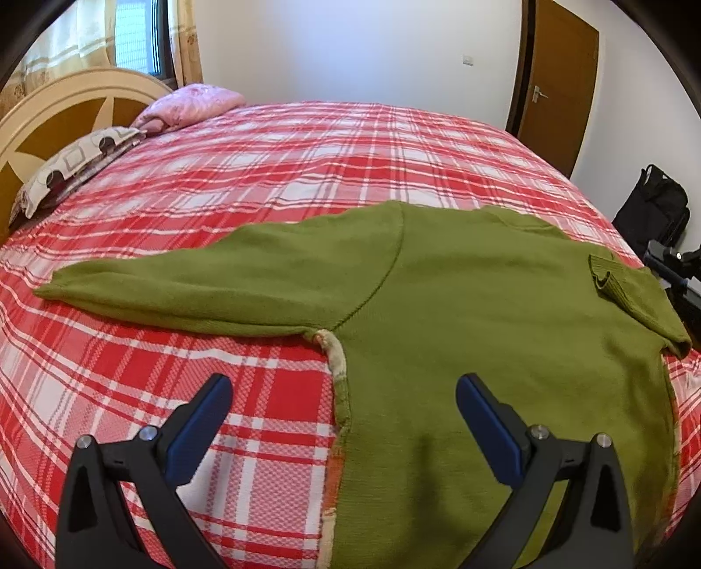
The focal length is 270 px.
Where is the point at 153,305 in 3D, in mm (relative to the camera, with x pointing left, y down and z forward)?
(148, 6, 171)

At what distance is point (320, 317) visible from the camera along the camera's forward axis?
0.582ft

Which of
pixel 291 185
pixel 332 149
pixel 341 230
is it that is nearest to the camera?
pixel 341 230

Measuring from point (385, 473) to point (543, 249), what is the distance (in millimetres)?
291

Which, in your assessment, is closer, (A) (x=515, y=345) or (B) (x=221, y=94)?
(A) (x=515, y=345)

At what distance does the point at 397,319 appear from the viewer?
0.184 meters

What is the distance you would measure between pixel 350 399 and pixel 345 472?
0.041 metres

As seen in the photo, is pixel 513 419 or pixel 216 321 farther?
pixel 216 321

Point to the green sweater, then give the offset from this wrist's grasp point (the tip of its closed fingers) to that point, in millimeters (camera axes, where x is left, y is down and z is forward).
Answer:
(472, 307), offset (-102, -28, 64)

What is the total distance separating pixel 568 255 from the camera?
9.52 inches

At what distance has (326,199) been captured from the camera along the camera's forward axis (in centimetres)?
31.5

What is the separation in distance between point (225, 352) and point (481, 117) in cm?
244.6

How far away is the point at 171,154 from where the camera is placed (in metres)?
0.523

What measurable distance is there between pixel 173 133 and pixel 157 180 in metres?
0.595

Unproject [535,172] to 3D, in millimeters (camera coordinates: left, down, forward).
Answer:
(-484, -317, 491)

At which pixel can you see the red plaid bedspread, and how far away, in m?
[281, 175], 0.374 m

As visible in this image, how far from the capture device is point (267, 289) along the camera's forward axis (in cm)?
19.8

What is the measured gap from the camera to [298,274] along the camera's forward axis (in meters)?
0.213

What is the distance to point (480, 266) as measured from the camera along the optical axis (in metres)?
0.227
